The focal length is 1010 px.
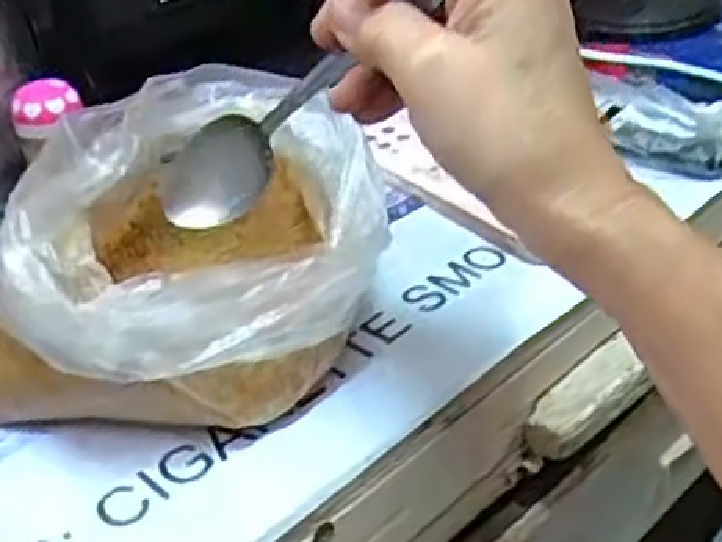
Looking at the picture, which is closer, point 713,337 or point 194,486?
point 713,337

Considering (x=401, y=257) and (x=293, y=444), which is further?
(x=401, y=257)

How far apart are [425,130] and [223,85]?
16.4cm

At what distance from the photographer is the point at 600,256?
30.6cm

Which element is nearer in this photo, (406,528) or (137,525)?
(137,525)

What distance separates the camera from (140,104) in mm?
443

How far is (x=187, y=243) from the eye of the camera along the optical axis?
49.6 cm

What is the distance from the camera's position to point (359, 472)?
1.266ft

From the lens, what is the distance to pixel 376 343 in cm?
44.6

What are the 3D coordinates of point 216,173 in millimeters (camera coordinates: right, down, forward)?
(-60, -41, 424)

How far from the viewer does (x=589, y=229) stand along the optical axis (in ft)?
0.986

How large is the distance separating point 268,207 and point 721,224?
24.8 centimetres

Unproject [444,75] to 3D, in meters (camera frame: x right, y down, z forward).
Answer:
(0.025, -0.059, 0.305)

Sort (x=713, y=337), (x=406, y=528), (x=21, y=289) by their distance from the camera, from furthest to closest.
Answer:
(x=406, y=528), (x=21, y=289), (x=713, y=337)

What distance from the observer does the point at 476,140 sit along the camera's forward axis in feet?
1.003

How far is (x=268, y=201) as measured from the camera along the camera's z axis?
18.74 inches

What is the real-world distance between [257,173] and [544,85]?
15.3cm

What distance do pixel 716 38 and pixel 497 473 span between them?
14.14 inches

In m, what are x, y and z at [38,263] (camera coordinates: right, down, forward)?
(-0.120, -0.003, 0.377)

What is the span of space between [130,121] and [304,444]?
0.530 ft

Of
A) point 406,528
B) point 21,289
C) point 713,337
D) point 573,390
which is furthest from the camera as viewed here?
point 573,390

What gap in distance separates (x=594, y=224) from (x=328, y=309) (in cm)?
13.2

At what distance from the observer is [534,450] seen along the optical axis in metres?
0.465
